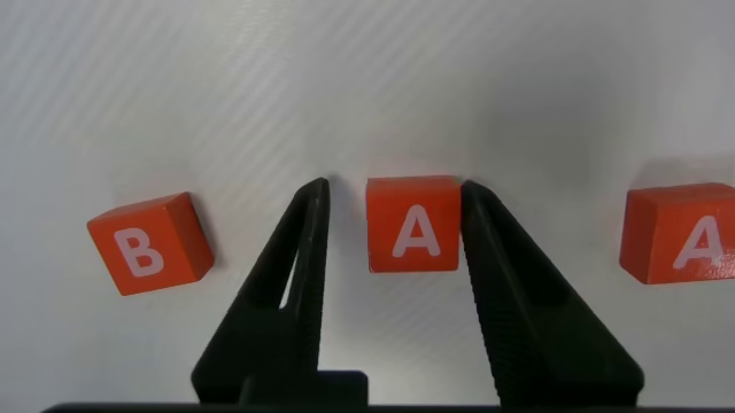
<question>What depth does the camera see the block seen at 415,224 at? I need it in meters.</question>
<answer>Its depth is about 0.118 m.</answer>
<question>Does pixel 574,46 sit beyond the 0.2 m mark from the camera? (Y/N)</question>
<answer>N</answer>
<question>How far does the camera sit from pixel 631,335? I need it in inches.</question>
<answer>About 5.7 in.</answer>
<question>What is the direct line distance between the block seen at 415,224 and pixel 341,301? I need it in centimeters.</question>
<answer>About 4.7 cm.</answer>
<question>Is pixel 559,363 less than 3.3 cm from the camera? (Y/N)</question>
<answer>N</answer>
